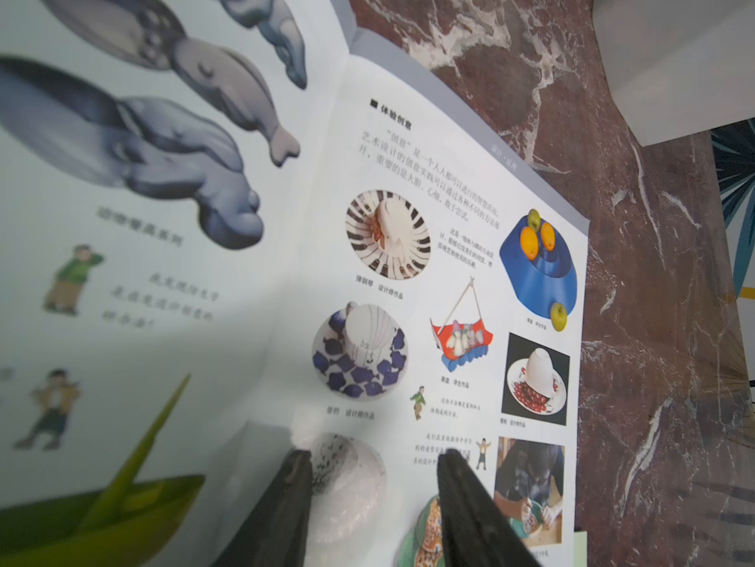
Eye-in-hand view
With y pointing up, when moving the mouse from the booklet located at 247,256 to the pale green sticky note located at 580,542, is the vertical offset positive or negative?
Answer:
Negative.
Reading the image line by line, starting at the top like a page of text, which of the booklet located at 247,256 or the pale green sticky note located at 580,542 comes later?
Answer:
The pale green sticky note.
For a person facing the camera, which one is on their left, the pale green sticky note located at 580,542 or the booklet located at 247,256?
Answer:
The pale green sticky note.
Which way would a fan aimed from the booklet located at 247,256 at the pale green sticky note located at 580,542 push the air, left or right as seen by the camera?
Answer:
Right.
